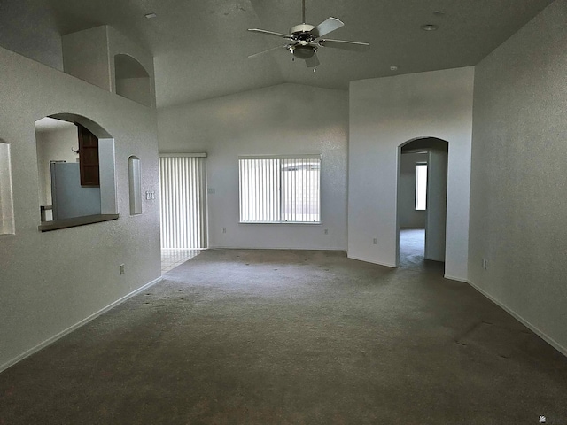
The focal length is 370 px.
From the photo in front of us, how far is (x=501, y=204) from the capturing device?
420 cm

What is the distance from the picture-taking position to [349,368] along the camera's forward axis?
2.84 metres

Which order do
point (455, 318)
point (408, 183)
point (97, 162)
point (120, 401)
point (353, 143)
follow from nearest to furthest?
point (120, 401), point (455, 318), point (97, 162), point (353, 143), point (408, 183)

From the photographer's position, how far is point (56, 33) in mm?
4188

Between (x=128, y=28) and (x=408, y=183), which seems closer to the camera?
(x=128, y=28)

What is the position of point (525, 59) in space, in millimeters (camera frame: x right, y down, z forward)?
(2436, -1536, 3691)

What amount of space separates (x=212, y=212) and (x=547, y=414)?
22.3ft

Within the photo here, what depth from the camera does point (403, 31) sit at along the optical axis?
418 cm

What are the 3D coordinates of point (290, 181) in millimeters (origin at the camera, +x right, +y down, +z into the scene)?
(142, -654, 7859)

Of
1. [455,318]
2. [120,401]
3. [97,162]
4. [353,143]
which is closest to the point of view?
[120,401]

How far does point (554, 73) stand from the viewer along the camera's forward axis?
3.22 metres

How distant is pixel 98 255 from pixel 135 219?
840 millimetres

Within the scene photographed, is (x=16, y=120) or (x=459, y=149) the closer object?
(x=16, y=120)

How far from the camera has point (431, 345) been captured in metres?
3.22

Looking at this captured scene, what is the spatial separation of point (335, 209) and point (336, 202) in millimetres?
151

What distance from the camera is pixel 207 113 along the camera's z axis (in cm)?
799

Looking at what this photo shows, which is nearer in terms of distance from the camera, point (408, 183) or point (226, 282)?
point (226, 282)

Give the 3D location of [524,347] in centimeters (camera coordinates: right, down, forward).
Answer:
(208, 117, 318)

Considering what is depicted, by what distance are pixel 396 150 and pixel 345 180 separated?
1657 mm

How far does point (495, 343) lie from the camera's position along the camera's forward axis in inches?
128

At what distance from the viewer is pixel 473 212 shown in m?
5.07

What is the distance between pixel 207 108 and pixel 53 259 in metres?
5.36

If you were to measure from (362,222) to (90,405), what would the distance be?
511 centimetres
